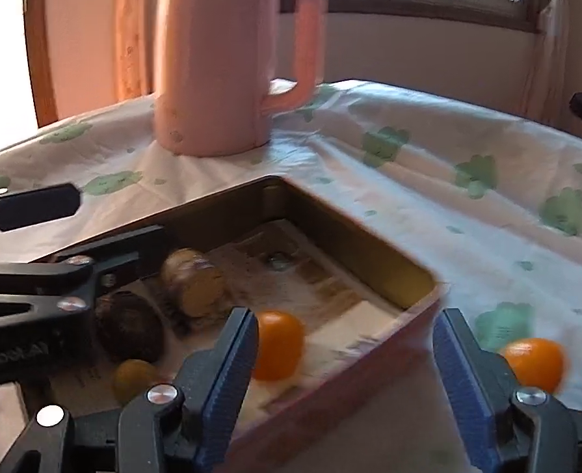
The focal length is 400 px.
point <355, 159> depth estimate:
37.9 centimetres
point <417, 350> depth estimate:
18.5 centimetres
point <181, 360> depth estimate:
19.9 centimetres
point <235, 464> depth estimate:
12.8 centimetres
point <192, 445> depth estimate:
7.1 centimetres
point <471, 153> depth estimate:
34.7 centimetres
